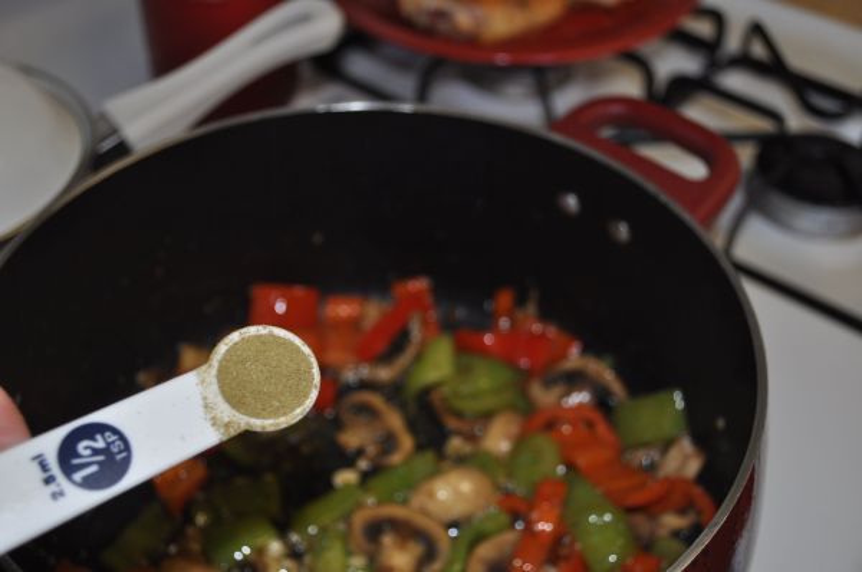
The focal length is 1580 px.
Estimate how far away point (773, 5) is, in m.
0.769
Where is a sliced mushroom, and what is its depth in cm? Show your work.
Location: (575, 383)
Opposite edges: (527, 390), (618, 377)
Span in the image = sqrt((618 - 527)^2 + (390 - 377)^2) = 92 px
Actual span: about 3.6 cm
Depth = focal length * actual span / span in the image = 1580 * 3.6 / 92 = 61.8 cm
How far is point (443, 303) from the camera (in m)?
0.665
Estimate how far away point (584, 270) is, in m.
0.629
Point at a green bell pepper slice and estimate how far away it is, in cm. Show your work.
Location: (483, 387)
Opposite edges: (444, 384), (523, 394)
Span in the image = sqrt((523 - 444)^2 + (394 - 384)^2) = 80 px
Actual span: about 3.1 cm
Depth = focal length * actual span / span in the image = 1580 * 3.1 / 80 = 61.2 cm
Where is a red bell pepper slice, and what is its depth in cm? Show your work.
Location: (522, 345)
Opposite edges: (456, 341), (579, 348)
Span in the image = sqrt((579 - 456)^2 + (348 - 341)^2) = 123 px
Actual span: about 5.0 cm
Depth = focal length * actual span / span in the image = 1580 * 5.0 / 123 = 64.2 cm
